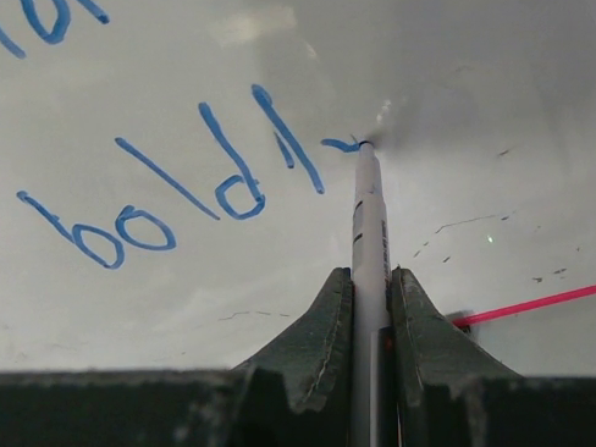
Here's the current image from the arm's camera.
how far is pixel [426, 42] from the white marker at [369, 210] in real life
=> Roughly 5.2 centimeters in a straight line.
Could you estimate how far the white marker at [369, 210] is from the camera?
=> 14.5 centimeters, roughly.
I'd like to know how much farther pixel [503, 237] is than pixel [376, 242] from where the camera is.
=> It's 7.4 centimeters deeper.
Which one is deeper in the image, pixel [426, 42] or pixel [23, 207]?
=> That's pixel [23, 207].
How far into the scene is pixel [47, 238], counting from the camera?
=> 22.6 centimeters, roughly.
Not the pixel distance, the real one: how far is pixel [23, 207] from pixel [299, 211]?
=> That's roughly 10.3 centimeters.
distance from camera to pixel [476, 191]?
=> Looks like 19.0 centimeters.
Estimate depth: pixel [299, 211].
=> I'd estimate 20.5 centimeters.
